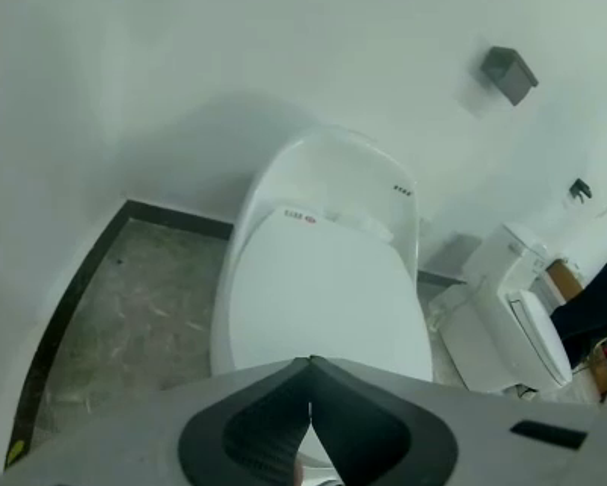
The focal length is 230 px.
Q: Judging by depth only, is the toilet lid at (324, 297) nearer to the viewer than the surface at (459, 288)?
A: Yes
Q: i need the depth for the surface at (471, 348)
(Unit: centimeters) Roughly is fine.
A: 88 cm
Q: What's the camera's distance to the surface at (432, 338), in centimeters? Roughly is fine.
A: 101 cm
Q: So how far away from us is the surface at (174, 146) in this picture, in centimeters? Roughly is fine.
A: 66 cm
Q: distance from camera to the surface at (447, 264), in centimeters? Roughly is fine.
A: 123 cm
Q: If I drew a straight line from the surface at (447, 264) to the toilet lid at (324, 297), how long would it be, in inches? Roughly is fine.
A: 47 in
